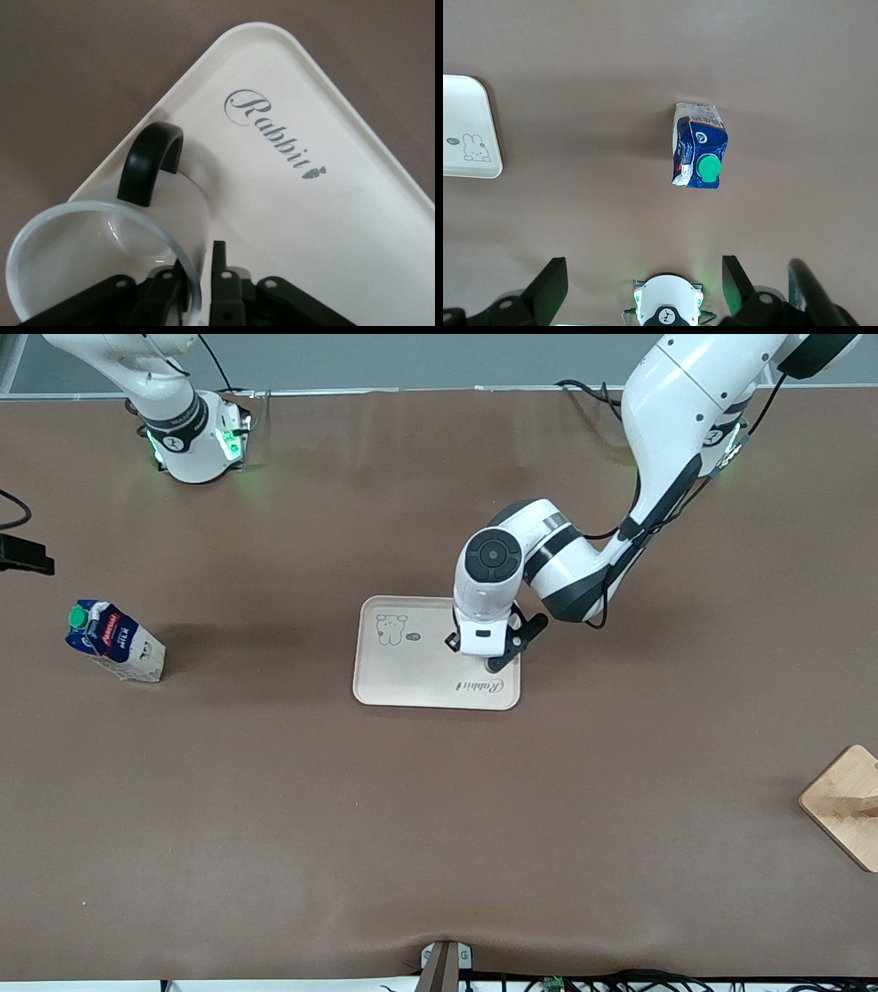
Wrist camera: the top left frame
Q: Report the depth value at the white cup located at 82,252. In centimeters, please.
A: 16.6 centimeters
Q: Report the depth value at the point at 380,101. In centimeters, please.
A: 17.6 centimeters
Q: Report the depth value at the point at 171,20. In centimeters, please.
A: 17.3 centimeters
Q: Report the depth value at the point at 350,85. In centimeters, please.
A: 17.5 centimeters
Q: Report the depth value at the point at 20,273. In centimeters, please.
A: 12.6 centimeters
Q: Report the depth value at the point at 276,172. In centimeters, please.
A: 19.0 centimeters
